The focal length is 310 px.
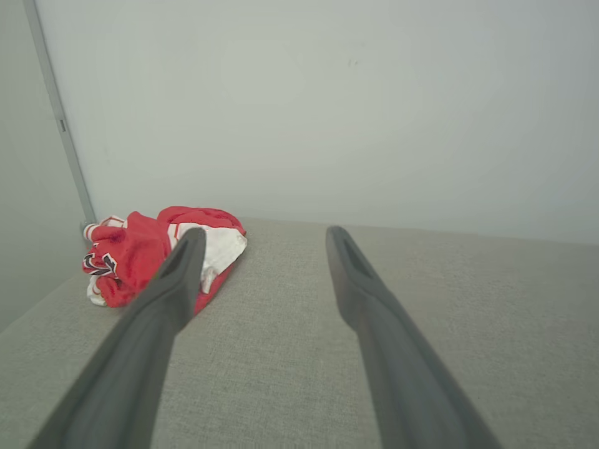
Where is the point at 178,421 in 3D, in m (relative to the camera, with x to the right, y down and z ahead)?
(-0.090, 0.147, 0.221)

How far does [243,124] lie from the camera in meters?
0.663

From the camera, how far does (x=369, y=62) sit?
1.885ft

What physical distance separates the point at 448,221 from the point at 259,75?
0.512 meters

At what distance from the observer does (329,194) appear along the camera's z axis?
70.2 centimetres

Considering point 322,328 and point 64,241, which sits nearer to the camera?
point 322,328

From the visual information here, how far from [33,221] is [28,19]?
1.505 feet

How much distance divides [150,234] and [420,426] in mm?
369

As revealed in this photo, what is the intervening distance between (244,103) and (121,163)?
1.249 ft

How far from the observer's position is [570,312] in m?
0.316

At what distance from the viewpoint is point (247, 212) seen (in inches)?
29.77

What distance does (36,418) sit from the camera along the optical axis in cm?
21.8

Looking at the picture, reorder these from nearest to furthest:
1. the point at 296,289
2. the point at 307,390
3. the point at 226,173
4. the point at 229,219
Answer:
the point at 307,390
the point at 296,289
the point at 229,219
the point at 226,173

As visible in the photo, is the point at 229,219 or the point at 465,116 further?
the point at 465,116

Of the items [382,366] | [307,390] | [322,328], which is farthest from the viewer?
[322,328]

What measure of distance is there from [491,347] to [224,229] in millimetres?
325

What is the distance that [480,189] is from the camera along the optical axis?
25.35 inches

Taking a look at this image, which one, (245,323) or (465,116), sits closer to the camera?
(245,323)

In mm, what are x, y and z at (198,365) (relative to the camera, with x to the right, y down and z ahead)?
(-88, 123, 260)

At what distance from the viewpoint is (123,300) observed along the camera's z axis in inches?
12.00

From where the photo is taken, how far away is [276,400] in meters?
0.236

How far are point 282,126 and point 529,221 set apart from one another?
55.7 centimetres

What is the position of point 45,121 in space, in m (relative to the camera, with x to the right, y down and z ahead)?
(-0.613, -0.248, 0.666)
